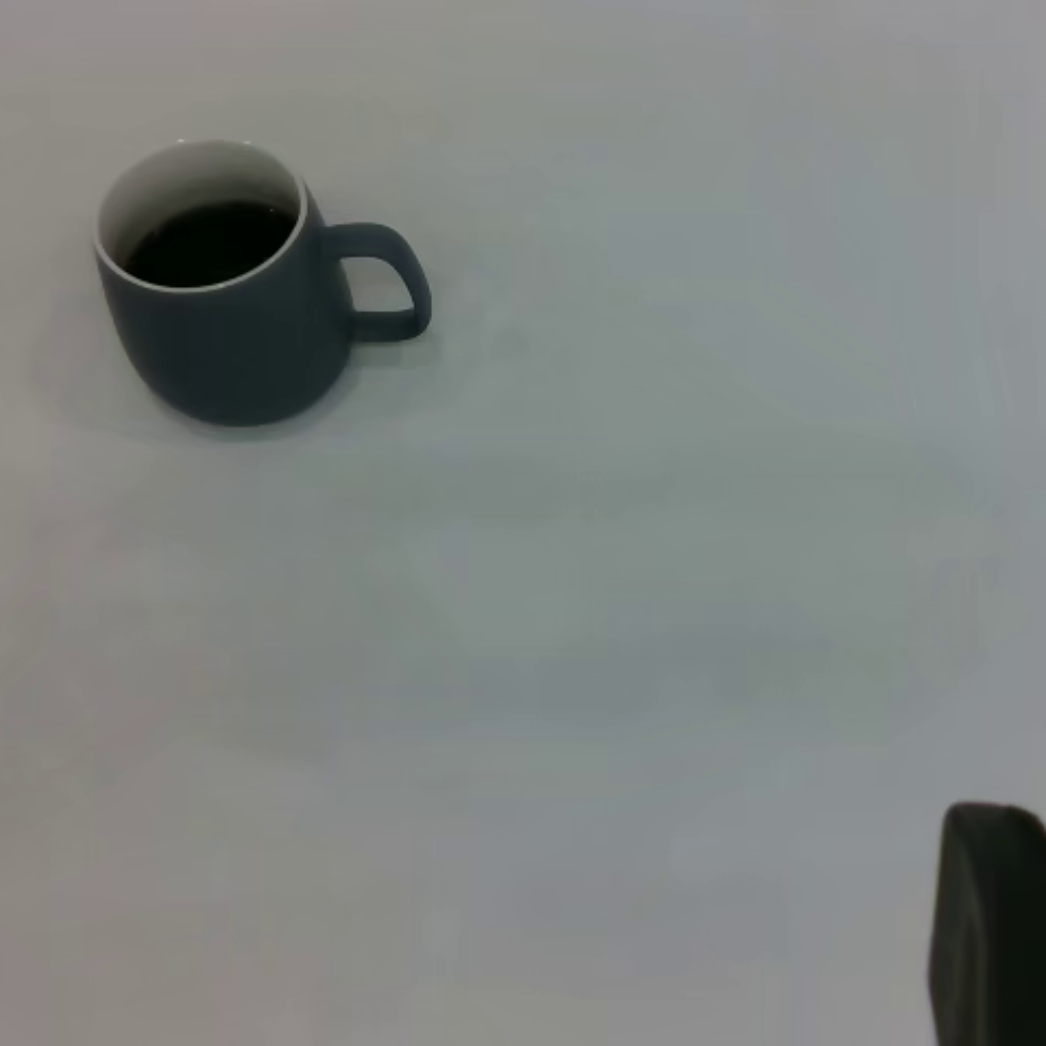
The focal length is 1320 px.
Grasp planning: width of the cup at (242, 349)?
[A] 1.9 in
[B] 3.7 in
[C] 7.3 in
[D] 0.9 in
[B] 3.7 in
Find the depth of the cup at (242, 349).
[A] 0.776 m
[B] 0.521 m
[B] 0.521 m
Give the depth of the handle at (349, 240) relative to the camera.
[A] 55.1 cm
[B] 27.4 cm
[A] 55.1 cm
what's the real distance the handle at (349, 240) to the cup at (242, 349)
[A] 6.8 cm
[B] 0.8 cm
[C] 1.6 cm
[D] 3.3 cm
[A] 6.8 cm
